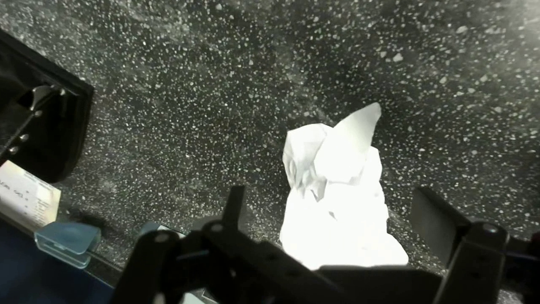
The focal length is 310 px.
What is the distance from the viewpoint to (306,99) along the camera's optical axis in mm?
233

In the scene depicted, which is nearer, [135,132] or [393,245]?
[393,245]

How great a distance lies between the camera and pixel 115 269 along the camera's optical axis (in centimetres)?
43.8

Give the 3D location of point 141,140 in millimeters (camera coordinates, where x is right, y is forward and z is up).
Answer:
(-126, 300, 13)

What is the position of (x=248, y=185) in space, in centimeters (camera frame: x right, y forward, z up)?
(-2.2, 29.3, -3.0)

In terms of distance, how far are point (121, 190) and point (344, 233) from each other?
24.8 cm

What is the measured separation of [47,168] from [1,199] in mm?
166

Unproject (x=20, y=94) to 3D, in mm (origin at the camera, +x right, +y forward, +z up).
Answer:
(-204, 253, 48)

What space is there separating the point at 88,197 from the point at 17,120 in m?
0.147

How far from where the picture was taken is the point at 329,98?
0.227 meters

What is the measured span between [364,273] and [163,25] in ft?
0.734

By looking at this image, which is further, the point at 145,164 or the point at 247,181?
the point at 145,164

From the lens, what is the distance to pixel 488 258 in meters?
0.085

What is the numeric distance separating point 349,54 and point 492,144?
0.116 metres

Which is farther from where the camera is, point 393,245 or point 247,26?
point 393,245

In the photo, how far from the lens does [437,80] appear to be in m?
0.202

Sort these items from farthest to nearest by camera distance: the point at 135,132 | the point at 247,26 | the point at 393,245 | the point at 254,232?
the point at 254,232, the point at 135,132, the point at 393,245, the point at 247,26

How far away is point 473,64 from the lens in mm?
192

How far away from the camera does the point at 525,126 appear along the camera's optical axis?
0.201m

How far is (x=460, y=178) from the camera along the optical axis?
231 millimetres

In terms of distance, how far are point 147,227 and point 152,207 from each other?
0.027 m

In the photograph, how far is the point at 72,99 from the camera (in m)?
0.276

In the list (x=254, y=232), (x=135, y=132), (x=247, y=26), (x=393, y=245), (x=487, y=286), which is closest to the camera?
(x=487, y=286)
